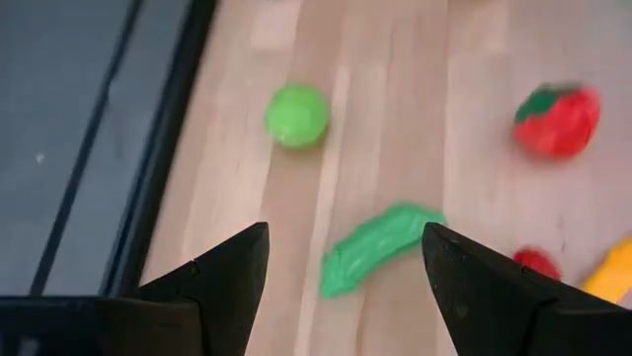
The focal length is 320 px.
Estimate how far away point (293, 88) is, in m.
0.25
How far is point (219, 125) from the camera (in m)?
0.30
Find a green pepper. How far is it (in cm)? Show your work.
Pixel: (387, 235)
Edges: (321, 283), (426, 207)
Size in pixels = √((426 - 321)² + (283 - 207)²) = 130 px
Actual size ≈ 8.6 cm
Depth = focal length × actual size / size in pixels = 320 × 8.6 / 130 = 21.2 cm
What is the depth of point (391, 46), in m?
0.28
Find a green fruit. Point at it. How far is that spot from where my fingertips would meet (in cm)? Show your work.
Where the fingertips would meet: at (348, 237), depth ≈ 11.0 cm
Green fruit: at (297, 113), depth ≈ 24.2 cm
Forward = object depth - fingertip depth = 24.2 - 11.0 = 13.2 cm
Right of the fingertips ≈ -2.6 cm
Down from the fingertips ≈ -7.0 cm
Total distance = √(forward² + right² + down²) = √(13.2² + (-2.6)² + (-7.0)²) = 15.2 cm
